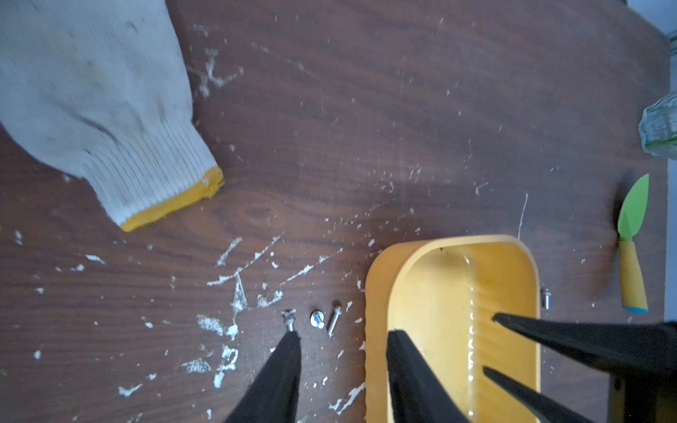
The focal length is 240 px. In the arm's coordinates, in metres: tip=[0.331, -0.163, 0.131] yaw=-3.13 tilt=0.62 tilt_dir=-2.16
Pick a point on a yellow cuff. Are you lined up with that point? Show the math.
Yellow cuff: at (205, 188)
Spot straight below the gripper: (289, 276)
Gap right in the image ≈ -0.063 m
Gap up in the image ≈ 0.068 m
Image right, in the arm's axes = (cos(yaw), sin(yaw)) = (cos(-3.13), sin(-3.13)) = (-1.000, -0.012)
Image up, in the arm's axes = (-sin(yaw), cos(yaw)) = (0.012, -1.000)
Move = gap right · image right + gap up · image up = -0.063 · (-1.000, -0.012) + 0.068 · (0.012, -1.000) = (0.064, -0.067) m
Goal = tip + move = (0.331, -0.163) + (0.064, -0.067) = (0.395, -0.230) m
Length of the move = √(0.064² + (-0.067)²) = 0.093 m
Lined up (within 0.02 m)? 0.093 ≥ 0.02, so no
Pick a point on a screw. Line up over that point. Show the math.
Screw: at (337, 309)
Spot straight below the gripper: (289, 276)
Gap right in the image ≈ 0.042 m
Gap up in the image ≈ -0.030 m
Image right, in the arm's axes = (cos(yaw), sin(yaw)) = (cos(-3.13), sin(-3.13)) = (-1.000, -0.012)
Image up, in the arm's axes = (-sin(yaw), cos(yaw)) = (0.012, -1.000)
Move = gap right · image right + gap up · image up = 0.042 · (-1.000, -0.012) + (-0.030) · (0.012, -1.000) = (-0.042, 0.029) m
Goal = tip + move = (0.331, -0.163) + (-0.042, 0.029) = (0.289, -0.134) m
Length of the move = √((-0.042)² + 0.029²) = 0.051 m
Already lined up (within 0.02 m)? 0.051 ≥ 0.02, so no
